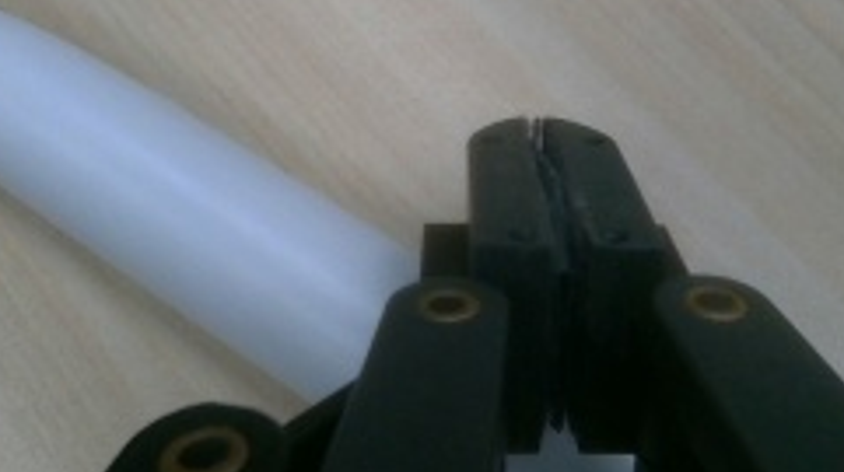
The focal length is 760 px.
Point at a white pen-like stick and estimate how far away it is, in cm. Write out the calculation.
Location: (180, 208)
Edges: (3, 186), (88, 58)
Apparent size = √((88 - 3)² + (186 - 58)²) = 154 px
Actual size ≈ 2.5 cm
Distance from the camera = focal length · actual size / apparent size = 760 · 2.5 / 154 = 12.3 cm
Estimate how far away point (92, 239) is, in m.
0.120
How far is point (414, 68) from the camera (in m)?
0.137
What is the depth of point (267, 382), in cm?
11.9
